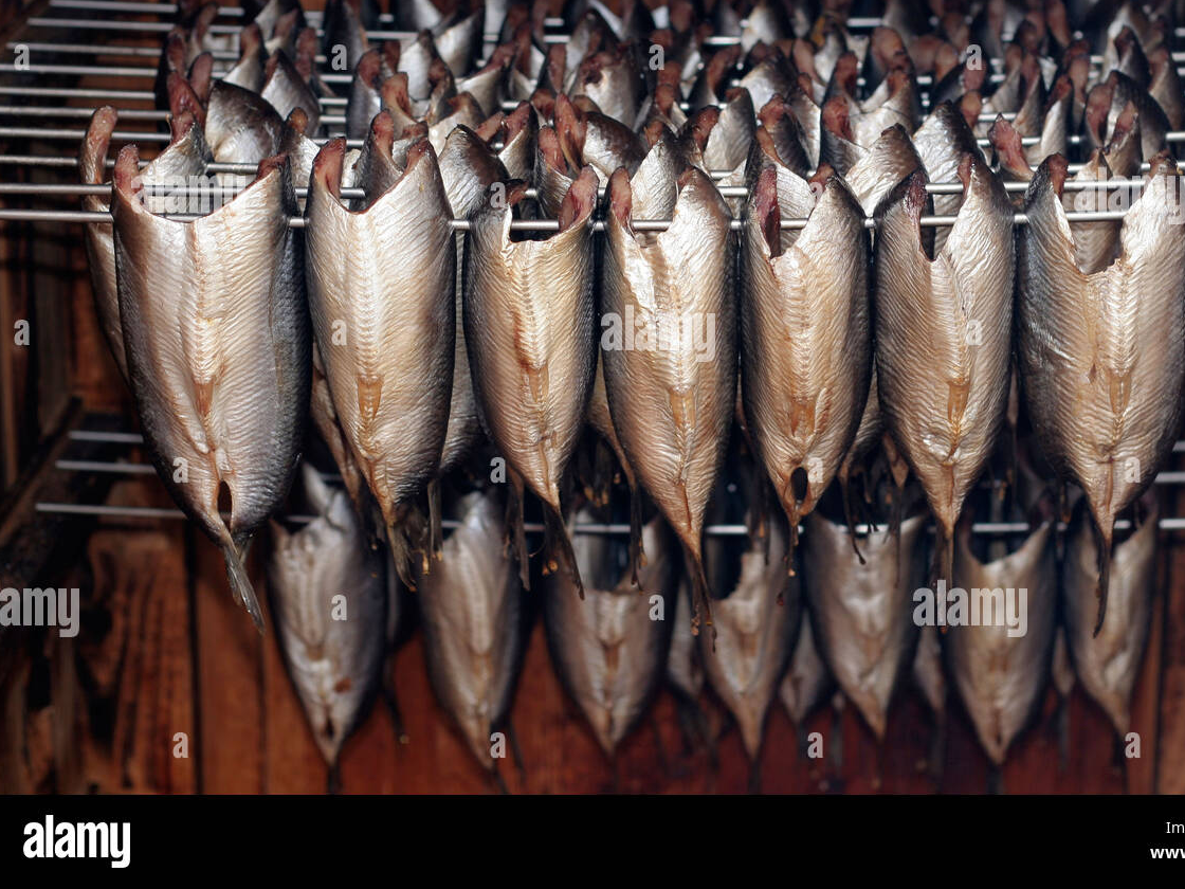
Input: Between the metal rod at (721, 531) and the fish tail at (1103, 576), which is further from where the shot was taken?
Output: I think the metal rod.
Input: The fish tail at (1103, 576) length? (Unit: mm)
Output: 58 millimetres.
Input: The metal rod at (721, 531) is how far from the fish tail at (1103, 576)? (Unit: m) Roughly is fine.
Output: Approximately 0.27 metres.
